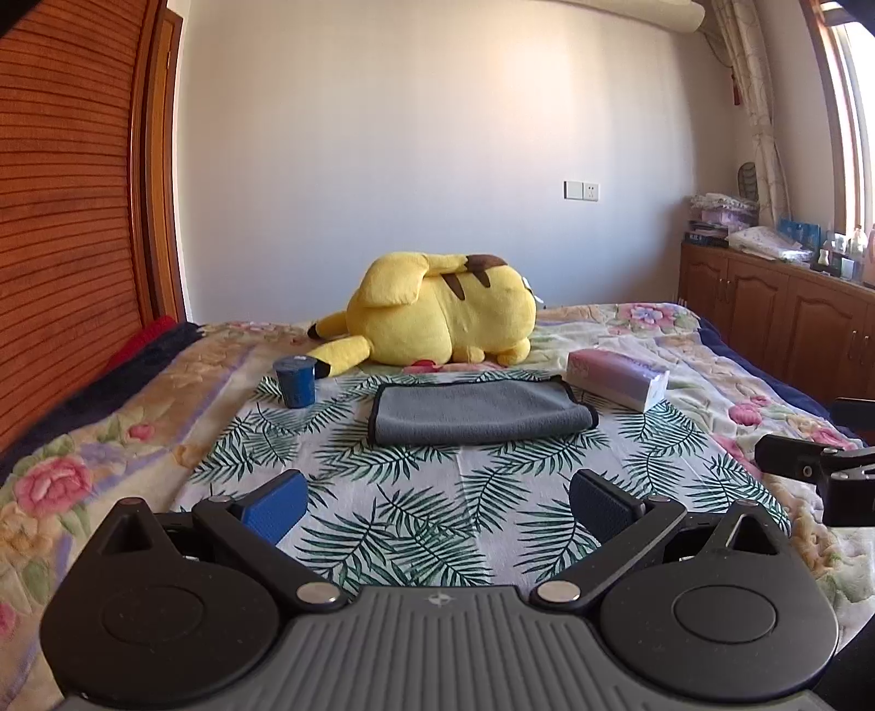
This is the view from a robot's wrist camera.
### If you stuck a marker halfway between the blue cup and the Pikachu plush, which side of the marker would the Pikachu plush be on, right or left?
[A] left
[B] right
B

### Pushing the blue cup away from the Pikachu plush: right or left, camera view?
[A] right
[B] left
B

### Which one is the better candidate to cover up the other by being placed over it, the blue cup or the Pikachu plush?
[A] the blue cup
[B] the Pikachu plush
B

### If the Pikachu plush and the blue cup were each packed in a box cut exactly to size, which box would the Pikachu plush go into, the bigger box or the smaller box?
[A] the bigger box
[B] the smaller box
A

